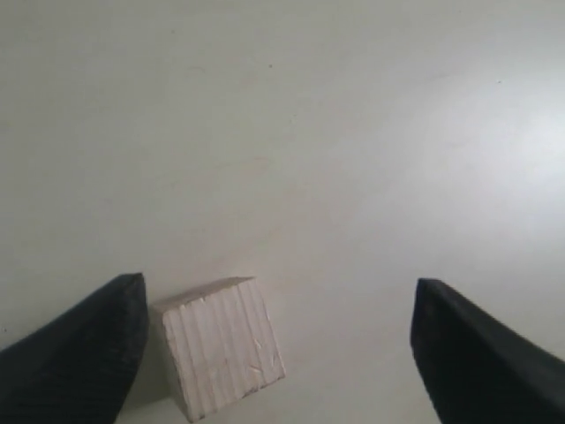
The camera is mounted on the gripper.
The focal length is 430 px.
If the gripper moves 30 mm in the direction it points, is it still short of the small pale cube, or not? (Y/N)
Y
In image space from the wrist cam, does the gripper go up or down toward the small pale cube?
down
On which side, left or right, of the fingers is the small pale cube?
left
